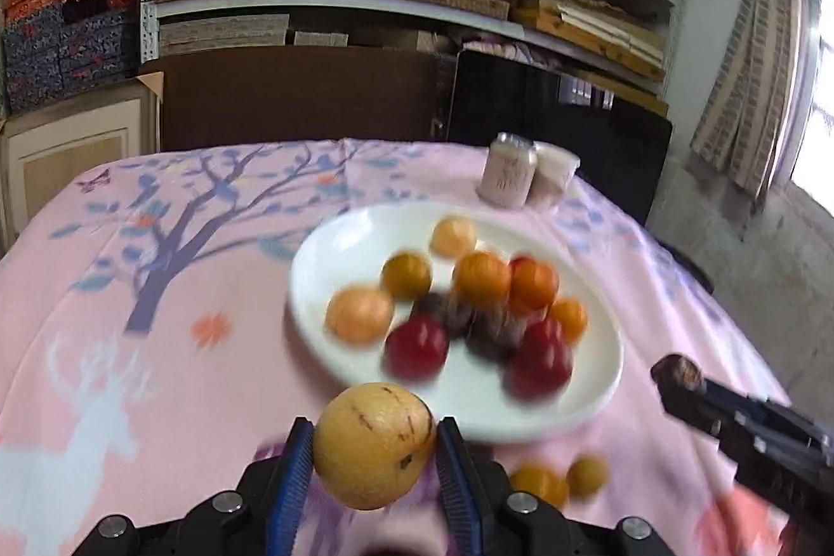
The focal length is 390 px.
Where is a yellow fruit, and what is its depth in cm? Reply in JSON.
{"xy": [374, 444], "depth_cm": 10.4}
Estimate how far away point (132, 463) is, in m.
0.18
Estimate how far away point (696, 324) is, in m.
0.33
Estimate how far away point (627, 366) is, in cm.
28.4
